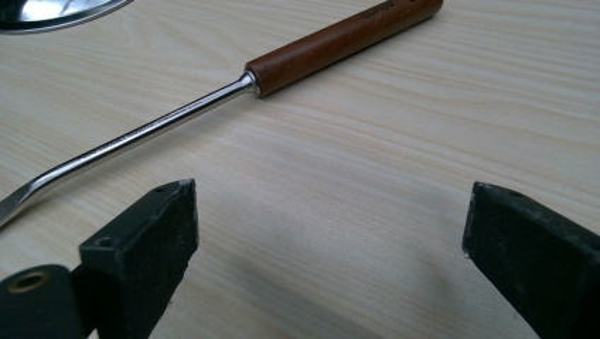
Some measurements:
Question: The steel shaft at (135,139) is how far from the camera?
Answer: The camera is 13.4 centimetres from the steel shaft at (135,139).

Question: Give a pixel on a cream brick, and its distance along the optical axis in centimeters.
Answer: I can't spot any cream brick.

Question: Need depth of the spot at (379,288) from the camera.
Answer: Looks like 10.5 centimetres.

